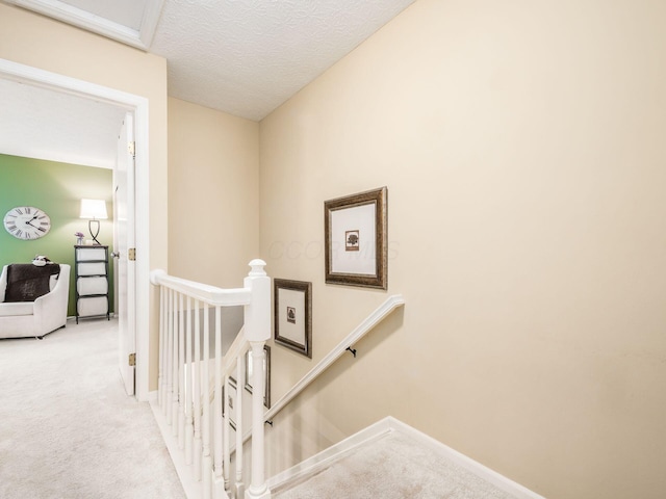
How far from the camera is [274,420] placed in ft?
9.23

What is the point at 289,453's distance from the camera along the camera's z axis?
262 centimetres

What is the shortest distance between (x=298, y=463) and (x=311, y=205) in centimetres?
203

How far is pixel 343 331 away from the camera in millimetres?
2229

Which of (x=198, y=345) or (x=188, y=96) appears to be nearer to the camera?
(x=198, y=345)

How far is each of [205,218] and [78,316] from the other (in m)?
3.09

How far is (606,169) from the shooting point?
113 centimetres

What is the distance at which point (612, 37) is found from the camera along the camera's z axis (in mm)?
1122

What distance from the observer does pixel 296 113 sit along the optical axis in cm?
272

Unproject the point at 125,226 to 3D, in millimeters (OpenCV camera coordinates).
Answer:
(-1454, -164, 2273)

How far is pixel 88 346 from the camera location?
3326mm

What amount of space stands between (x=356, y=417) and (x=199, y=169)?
2.38 meters

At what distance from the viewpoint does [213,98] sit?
2.77 metres

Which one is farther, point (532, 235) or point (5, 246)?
point (5, 246)

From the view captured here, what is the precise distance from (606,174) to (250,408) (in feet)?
11.0

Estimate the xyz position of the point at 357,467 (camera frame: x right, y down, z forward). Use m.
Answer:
(0.11, 0.98, 1.45)

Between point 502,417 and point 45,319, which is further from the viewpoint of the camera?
point 45,319

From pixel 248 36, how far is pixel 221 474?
2265mm

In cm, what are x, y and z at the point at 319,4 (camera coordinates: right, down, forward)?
(-7, -132, 175)

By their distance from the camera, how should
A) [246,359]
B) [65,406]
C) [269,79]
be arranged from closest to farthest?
[65,406] < [269,79] < [246,359]

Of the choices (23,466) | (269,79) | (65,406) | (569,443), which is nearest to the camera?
(569,443)

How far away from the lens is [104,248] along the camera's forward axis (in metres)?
4.76

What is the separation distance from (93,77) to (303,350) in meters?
2.27
